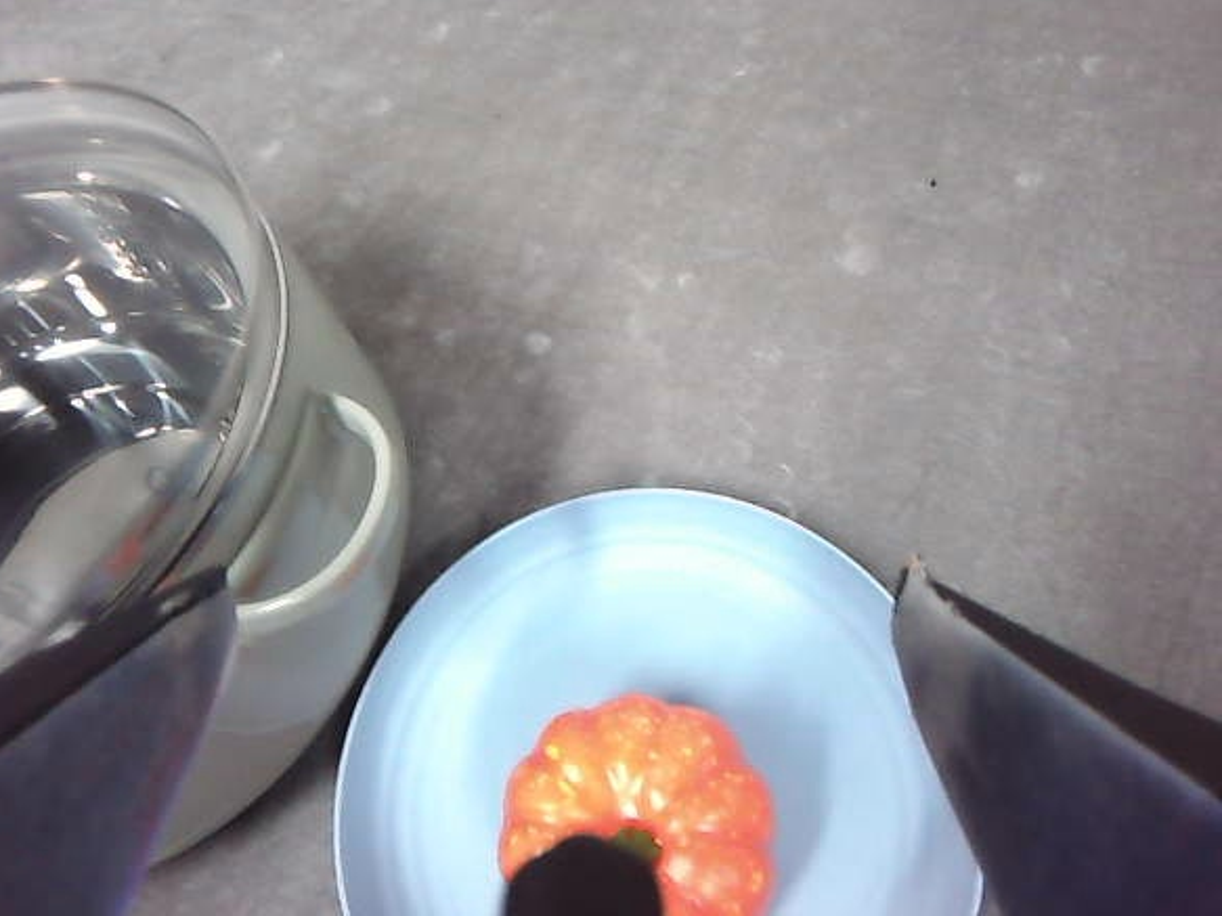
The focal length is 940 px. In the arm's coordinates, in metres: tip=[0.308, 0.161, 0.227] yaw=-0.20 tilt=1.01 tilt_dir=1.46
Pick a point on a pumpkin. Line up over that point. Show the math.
Pumpkin: pixel (640, 780)
Going straight down, the gripper lands at: (634, 837)
Error right in the image ≈ 0.002 m
Error up in the image ≈ 0.015 m
Image right, in the arm's axes = (cos(yaw), sin(yaw)) = (cos(-0.20), sin(-0.20)) = (0.980, -0.199)
Image up, in the arm's axes = (-sin(yaw), cos(yaw)) = (0.199, 0.980)
Move = error right × image right + error up × image up = 0.002 × (0.980, -0.199) + 0.015 × (0.199, 0.980) = (0.005, 0.014) m
Target = tip + move = (0.308, 0.161) + (0.005, 0.014) = (0.313, 0.175) m
Distance to move = √(0.005² + 0.014²) = 0.015 m
Already lined up (within 0.02 m)? 0.015 < 0.02, so yes
